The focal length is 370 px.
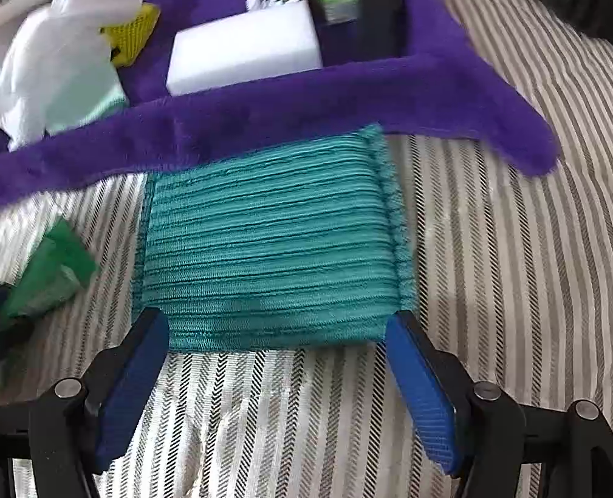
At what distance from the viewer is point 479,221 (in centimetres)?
14.9

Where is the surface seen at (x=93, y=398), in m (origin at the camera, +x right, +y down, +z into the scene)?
(-0.046, 0.035, 0.069)

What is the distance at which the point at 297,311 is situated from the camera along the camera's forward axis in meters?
0.14

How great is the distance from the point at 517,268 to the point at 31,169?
0.906ft

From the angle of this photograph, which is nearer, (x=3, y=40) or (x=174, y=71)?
(x=174, y=71)

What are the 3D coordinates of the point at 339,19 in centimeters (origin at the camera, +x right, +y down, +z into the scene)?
(2.3, -14.4, 20.3)

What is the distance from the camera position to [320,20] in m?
0.20

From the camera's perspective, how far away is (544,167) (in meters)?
0.14

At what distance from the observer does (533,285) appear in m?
0.13

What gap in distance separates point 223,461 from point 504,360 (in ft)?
0.38

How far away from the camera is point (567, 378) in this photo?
117 mm

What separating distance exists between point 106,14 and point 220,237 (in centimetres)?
18.7

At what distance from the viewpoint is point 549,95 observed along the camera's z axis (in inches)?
6.51

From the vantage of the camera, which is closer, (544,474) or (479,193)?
(544,474)

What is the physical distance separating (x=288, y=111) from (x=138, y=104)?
0.403 ft

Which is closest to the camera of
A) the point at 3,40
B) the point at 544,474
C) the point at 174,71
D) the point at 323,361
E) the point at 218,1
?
the point at 544,474

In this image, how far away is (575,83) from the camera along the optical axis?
16.5cm

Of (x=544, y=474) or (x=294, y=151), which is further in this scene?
(x=294, y=151)

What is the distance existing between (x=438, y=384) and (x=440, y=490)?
70 millimetres

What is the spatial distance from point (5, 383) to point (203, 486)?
142mm

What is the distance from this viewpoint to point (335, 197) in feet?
0.48

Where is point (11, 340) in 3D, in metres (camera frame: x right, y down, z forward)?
(-0.159, 0.055, 0.154)

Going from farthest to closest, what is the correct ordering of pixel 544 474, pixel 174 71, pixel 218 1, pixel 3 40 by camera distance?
pixel 3 40, pixel 218 1, pixel 174 71, pixel 544 474
